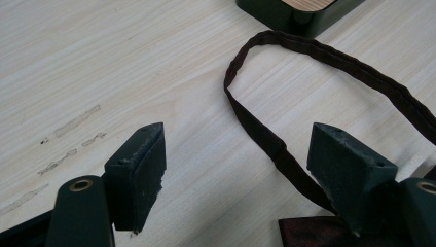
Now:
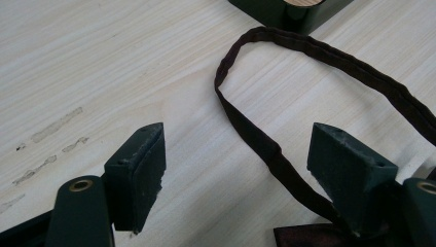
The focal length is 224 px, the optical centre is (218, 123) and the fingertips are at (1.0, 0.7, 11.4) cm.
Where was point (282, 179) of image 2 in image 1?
[287, 174]
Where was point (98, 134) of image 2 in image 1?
[114, 130]
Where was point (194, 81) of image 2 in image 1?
[205, 82]
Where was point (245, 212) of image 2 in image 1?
[251, 204]
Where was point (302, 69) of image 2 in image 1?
[308, 71]
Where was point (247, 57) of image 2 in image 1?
[255, 59]
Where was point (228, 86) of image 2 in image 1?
[237, 87]
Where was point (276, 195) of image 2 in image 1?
[281, 188]
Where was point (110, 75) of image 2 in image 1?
[126, 75]
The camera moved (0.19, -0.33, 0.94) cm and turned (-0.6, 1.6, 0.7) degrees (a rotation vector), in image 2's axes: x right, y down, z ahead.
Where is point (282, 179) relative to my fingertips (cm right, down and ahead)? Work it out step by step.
In image 1: (287, 174)
Lens distortion: small
Without the rotation = (287, 174) rotated by (0.6, -1.6, -0.7) degrees = (281, 170)
Shift in y = 170 − 179 = -9 px, too small to triangulate
Estimated depth ≈ 13.3 cm
Right of the camera = (x − centre x) × depth / focal length = (282 − 218) × 13.3 / 224 = 3.8 cm
Down from the camera = (y − centre y) × depth / focal length = (179 − 123) × 13.3 / 224 = 3.3 cm
From the fingertips = (right, down, depth) − fingertips = (3.8, 3.3, 13.3) − (1.0, 0.7, 11.4) = (2.8, 2.6, 1.9) cm
Is that point where the fingertips would close? no
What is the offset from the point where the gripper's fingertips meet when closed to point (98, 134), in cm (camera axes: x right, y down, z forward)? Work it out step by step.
In image 1: (114, 130)
Lens distortion: small
Without the rotation = (114, 130) rotated by (0.6, -1.6, -0.7) degrees = (106, 129)
Shift in x = 106 − 98 = 8 px, too small to triangulate
Estimated depth ≈ 15.6 cm
Right of the camera = (x − centre x) × depth / focal length = (98 − 218) × 15.6 / 224 = -8.4 cm
Down from the camera = (y − centre y) × depth / focal length = (134 − 123) × 15.6 / 224 = 0.8 cm
From the fingertips = (right, down, depth) − fingertips = (-8.4, 0.8, 15.6) − (1.0, 0.7, 11.4) = (-9.4, 0.1, 4.2) cm
Is that point where the fingertips would close? no
